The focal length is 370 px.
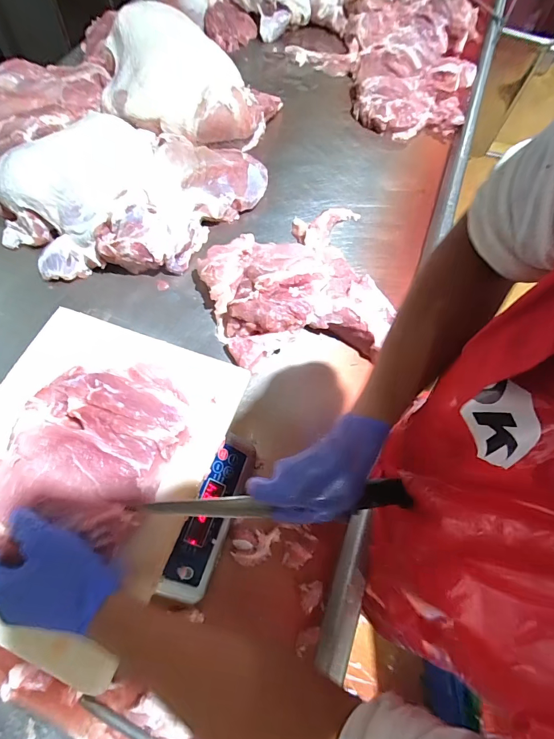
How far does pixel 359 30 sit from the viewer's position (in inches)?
44.85

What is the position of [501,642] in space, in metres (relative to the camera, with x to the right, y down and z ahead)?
(0.118, 0.144, 0.192)

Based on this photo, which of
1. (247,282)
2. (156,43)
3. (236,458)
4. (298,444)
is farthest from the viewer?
(156,43)

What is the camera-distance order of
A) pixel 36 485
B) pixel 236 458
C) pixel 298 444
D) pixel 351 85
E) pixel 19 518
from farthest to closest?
pixel 351 85, pixel 298 444, pixel 236 458, pixel 36 485, pixel 19 518

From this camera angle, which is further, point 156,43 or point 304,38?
point 304,38

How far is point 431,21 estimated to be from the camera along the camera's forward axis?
1.139 metres

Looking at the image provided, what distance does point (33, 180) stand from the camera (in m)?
0.702

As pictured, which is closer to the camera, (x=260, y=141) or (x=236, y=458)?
(x=236, y=458)

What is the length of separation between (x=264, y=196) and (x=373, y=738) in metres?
0.871

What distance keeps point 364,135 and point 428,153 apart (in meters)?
0.171

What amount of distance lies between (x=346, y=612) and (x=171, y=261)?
2.141ft

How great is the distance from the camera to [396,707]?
25.4cm

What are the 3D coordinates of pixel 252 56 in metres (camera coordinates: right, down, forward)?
(-0.077, -0.934, 1.128)

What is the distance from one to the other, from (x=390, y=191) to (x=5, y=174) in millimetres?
809

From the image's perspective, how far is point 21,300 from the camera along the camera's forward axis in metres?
0.698

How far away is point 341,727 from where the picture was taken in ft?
0.796

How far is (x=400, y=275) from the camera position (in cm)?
78.1

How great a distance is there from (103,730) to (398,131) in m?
1.293

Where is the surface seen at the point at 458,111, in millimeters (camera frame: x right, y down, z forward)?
(489, -695, 1036)

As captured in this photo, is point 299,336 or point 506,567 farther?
point 299,336

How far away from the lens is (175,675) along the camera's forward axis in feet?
0.838

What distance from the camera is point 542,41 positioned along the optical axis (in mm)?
1652

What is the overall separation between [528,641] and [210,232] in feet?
2.606
